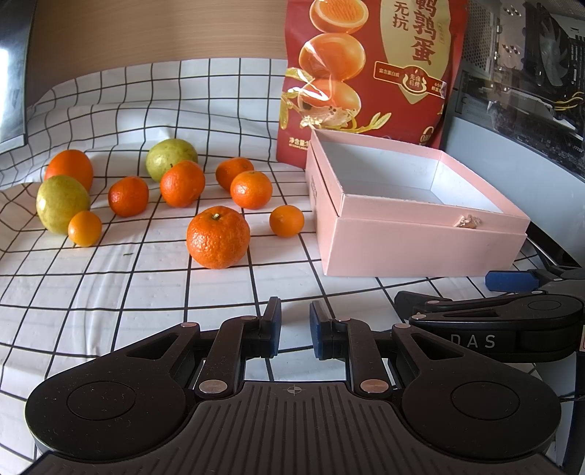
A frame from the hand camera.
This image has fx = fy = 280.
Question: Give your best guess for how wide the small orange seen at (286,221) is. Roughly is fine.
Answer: The small orange seen at (286,221) is approximately 31 millimetres in width.

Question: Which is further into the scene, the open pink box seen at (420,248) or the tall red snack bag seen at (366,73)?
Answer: Comparing how far the open pink box seen at (420,248) and the tall red snack bag seen at (366,73) are from the camera, the farther is the tall red snack bag.

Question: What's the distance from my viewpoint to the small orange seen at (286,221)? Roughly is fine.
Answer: From the viewpoint of this photo, the small orange seen at (286,221) is 235 millimetres away.

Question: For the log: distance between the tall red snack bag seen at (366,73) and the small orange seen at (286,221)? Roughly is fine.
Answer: distance from the tall red snack bag seen at (366,73) to the small orange seen at (286,221) is roughly 237 millimetres

